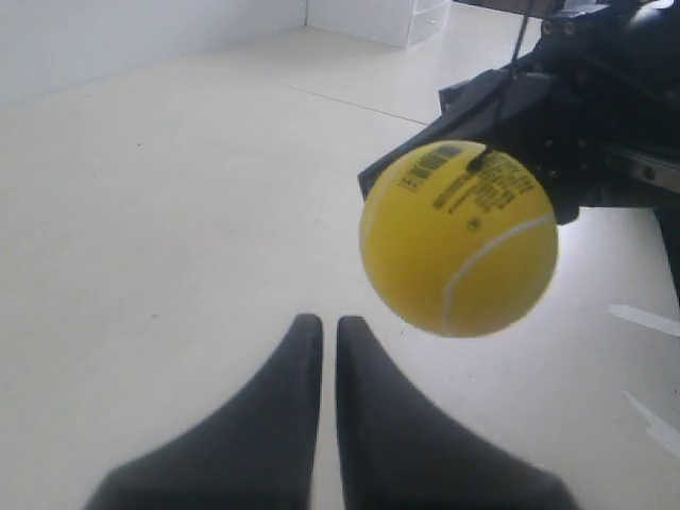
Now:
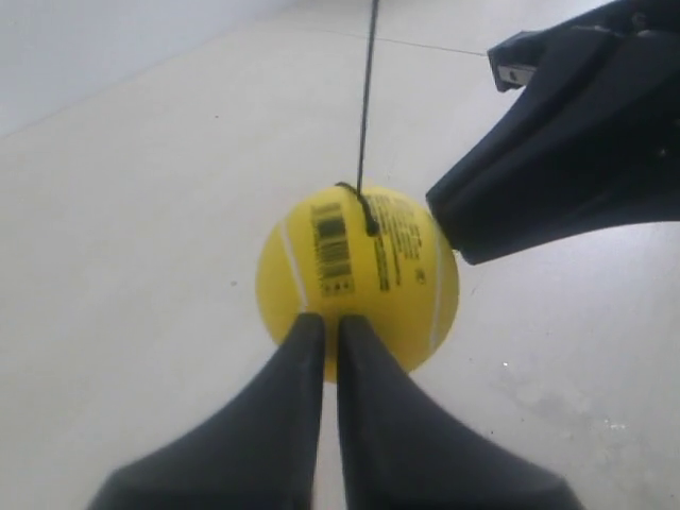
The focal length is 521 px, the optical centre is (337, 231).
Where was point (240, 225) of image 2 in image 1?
[165, 257]
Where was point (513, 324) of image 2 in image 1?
[441, 367]
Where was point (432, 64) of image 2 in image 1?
[358, 122]
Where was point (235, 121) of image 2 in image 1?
[160, 153]
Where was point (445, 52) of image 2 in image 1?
[370, 113]
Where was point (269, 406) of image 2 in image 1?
on the gripper
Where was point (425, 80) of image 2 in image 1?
[352, 135]
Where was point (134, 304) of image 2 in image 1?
[39, 333]
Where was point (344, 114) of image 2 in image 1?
[275, 158]
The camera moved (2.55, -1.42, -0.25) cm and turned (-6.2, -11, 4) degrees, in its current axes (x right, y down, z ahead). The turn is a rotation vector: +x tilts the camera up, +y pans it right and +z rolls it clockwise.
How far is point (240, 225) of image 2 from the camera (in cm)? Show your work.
In image 1: (165, 257)
Lens distortion: small
Corrected for the turn = (165, 257) rotated by (6.2, 11, -4) degrees = (271, 209)
Shift in x = 271 - 240 = 31 px
Pixels from centre = 271 - 337 = -66 px
Depth = (focal length · move right - pixels from centre · move ahead) / shift = (521 · 2.55 - (-66) · (-0.25)) / 31 = (1328.55 - 16.5) / 31 = 1312.05 / 31 = 42.3 cm
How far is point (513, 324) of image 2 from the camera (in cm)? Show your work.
In image 1: (441, 367)
Lens distortion: small
Corrected for the turn = (441, 367) rotated by (6.2, 11, -4) degrees = (555, 303)
Shift in x = 555 - 513 = 42 px
Pixels from centre = 555 - 337 = 218 px
Depth = (focal length · move right - pixels from centre · move ahead) / shift = (521 · 2.55 - 218 · (-0.25)) / 42 = (1328.55 - (-54.5)) / 42 = 1383.05 / 42 = 32.9 cm
